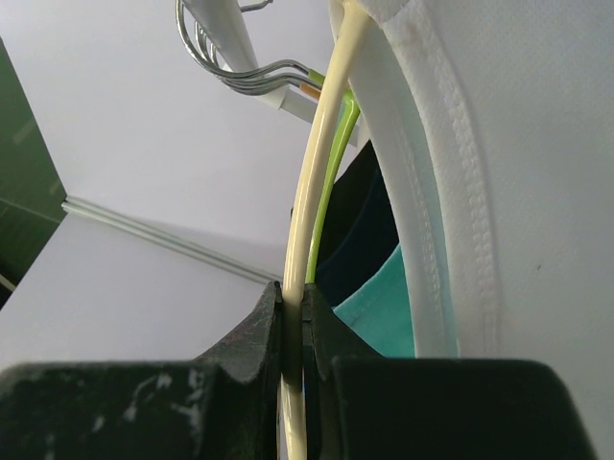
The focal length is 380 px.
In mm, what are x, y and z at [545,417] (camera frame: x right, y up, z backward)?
(20, -15, -31)

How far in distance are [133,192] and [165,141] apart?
24.8cm

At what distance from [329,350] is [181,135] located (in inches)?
25.96

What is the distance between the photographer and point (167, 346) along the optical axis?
0.949m

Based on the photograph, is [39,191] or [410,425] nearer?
[410,425]

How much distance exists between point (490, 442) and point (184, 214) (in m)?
0.930

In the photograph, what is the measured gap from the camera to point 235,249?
3.280 ft

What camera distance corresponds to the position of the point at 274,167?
67.5 cm

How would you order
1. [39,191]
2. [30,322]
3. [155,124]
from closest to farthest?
[155,124] → [30,322] → [39,191]

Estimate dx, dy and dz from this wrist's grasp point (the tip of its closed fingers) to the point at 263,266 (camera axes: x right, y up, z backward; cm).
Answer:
(-11.8, -7.4, -90.1)

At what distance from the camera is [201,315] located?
1.000 m

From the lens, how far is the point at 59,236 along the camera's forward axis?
38.15 inches

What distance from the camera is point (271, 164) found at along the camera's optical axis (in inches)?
26.37

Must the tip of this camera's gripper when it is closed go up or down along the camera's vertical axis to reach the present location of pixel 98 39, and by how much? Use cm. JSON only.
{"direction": "up", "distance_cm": 29.9}

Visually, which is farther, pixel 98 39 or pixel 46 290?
pixel 46 290

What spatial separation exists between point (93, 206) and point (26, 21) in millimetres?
531

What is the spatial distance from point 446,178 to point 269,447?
0.106 metres

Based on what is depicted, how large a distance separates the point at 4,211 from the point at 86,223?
3.407 feet

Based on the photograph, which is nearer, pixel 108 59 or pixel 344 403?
pixel 344 403

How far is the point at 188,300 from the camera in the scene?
3.288ft

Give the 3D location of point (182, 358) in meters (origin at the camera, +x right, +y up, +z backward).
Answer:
(-0.315, -0.319, -0.949)

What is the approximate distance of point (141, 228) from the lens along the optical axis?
100.8 cm

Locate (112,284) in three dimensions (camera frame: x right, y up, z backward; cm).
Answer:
(-50.1, -13.2, -96.3)

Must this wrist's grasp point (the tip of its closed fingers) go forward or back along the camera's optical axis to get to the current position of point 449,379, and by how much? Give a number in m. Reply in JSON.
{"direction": "back", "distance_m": 0.116}

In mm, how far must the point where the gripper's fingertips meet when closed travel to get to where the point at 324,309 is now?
42

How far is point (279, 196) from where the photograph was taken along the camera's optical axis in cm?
75.0

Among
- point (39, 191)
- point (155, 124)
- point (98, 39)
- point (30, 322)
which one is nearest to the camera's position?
point (98, 39)
